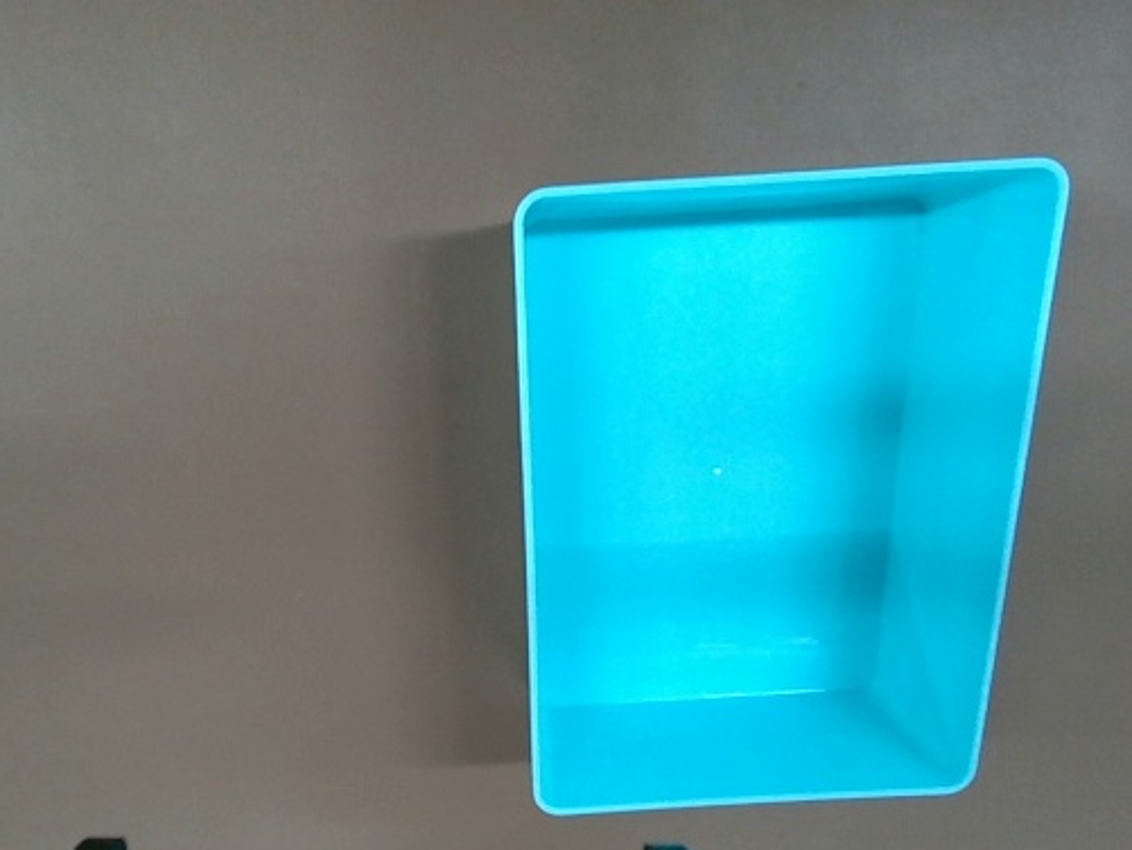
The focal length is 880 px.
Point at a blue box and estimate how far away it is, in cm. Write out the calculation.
Pixel: (778, 367)
Edges: (526, 496), (1022, 478)
Apparent size = sqrt((1022 - 526)**2 + (496 - 478)**2) = 496 px
Actual size ~ 24.9 cm
Distance = focal length * actual size / apparent size = 880 * 24.9 / 496 = 44.2 cm
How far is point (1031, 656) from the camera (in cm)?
54.4
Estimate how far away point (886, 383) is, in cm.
49.2
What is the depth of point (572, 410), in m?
0.50
